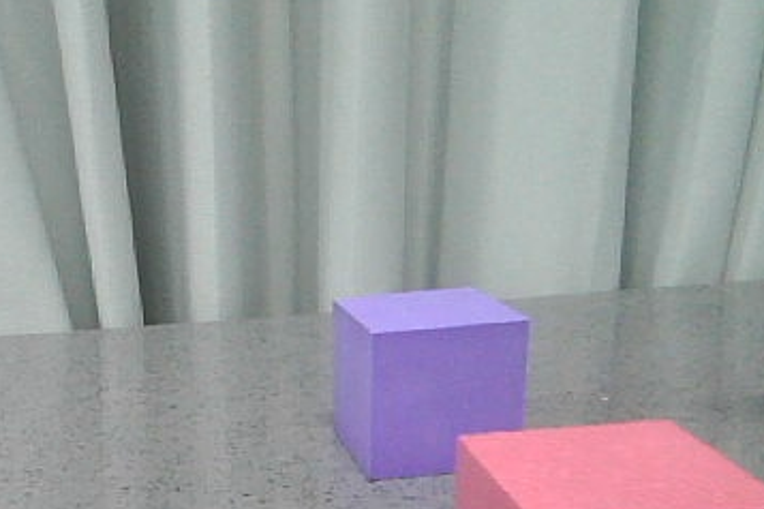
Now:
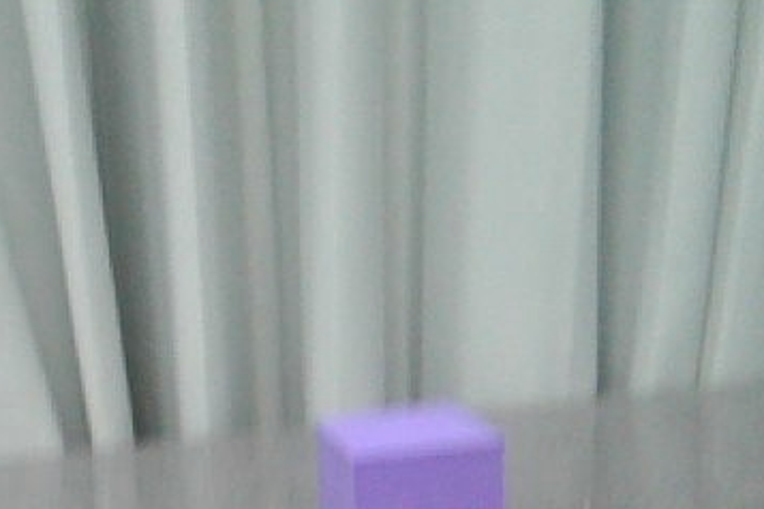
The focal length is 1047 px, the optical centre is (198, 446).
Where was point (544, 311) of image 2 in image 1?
[572, 197]
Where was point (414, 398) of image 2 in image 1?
[432, 287]
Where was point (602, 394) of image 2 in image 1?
[625, 288]
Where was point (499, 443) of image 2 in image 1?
[527, 317]
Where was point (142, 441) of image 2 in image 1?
[151, 320]
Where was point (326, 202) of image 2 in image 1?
[351, 72]
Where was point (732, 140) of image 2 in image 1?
out of view
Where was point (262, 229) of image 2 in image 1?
[282, 102]
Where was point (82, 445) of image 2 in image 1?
[90, 323]
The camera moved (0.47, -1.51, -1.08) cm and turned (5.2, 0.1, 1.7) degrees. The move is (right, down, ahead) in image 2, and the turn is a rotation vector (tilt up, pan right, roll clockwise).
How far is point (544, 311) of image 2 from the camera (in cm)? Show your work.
In image 1: (572, 197)
Lens distortion: small
Corrected for the turn = (572, 197) rotated by (-5.2, -0.1, -1.7) degrees = (557, 285)
Shift in y = 285 - 311 = -26 px
Pixels from centre = 285 - 446 = -161 px
Depth = (focal length * move down - pixels from centre * move ahead) / shift = (1047 * (-1.51) - (-161) * (-1.08)) / (-26) = (-1580.97 - 173.88) / (-26) = -1754.85 / (-26) = 67.5 cm
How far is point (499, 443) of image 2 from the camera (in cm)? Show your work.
In image 1: (527, 317)
Lens distortion: small
Corrected for the turn = (527, 317) rotated by (-5.2, -0.1, -1.7) degrees = (520, 403)
Shift in y = 403 - 443 = -40 px
Pixels from centre = 403 - 446 = -43 px
Depth = (focal length * move down - pixels from centre * move ahead) / shift = (1047 * (-1.51) - (-43) * (-1.08)) / (-40) = (-1580.97 - 46.44) / (-40) = -1627.41 / (-40) = 40.7 cm
